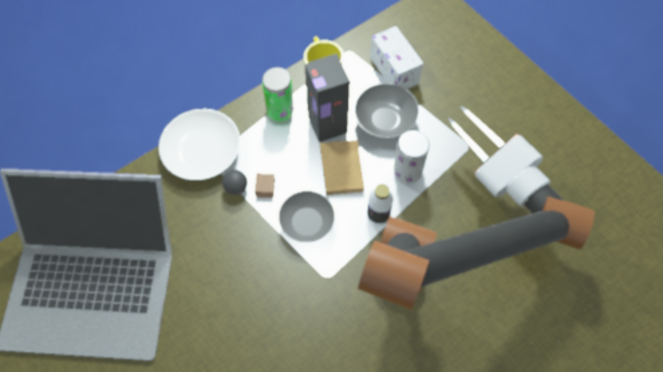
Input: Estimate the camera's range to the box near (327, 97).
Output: Close to 1.33 m.
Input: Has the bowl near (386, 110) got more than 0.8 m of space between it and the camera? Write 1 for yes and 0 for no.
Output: 1
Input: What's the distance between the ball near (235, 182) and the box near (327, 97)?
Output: Approximately 0.27 m.
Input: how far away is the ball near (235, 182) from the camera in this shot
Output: Around 1.38 m.
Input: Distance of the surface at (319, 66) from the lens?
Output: 1.33 m from the camera.
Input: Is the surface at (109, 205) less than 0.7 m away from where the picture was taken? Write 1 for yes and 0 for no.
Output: 0
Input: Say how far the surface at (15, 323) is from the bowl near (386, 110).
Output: roughly 0.92 m
